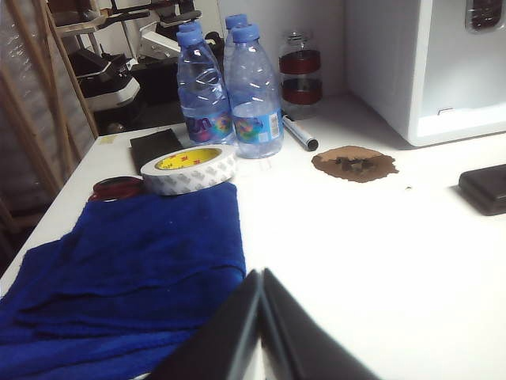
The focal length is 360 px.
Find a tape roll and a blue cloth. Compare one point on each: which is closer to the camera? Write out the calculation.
Tape roll: at (186, 170), depth ≈ 39.5 cm
Blue cloth: at (103, 300), depth ≈ 27.8 cm
Compare the depths: 27.8 < 39.5
Closer to the camera: blue cloth
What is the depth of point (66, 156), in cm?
167.8
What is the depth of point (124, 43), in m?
3.233
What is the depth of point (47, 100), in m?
1.630
